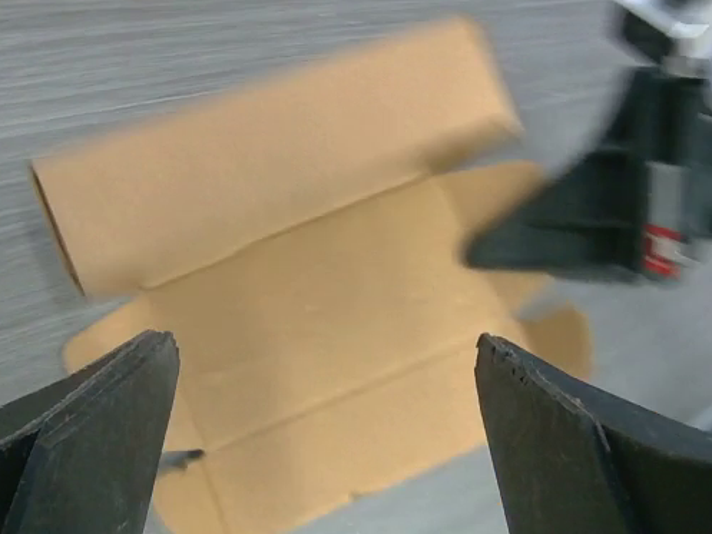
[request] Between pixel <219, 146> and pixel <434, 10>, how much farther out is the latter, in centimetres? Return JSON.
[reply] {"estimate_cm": 21.6}
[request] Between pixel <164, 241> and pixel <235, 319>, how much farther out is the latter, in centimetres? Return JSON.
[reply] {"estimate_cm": 6.6}
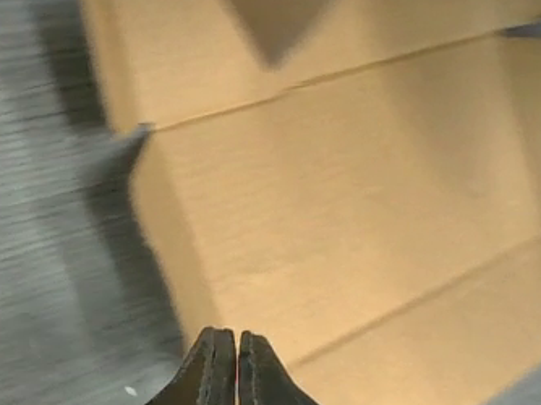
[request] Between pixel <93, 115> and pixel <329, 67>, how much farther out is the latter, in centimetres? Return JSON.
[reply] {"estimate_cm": 4.8}
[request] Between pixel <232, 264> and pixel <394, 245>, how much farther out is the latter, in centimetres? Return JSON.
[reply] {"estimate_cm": 3.7}
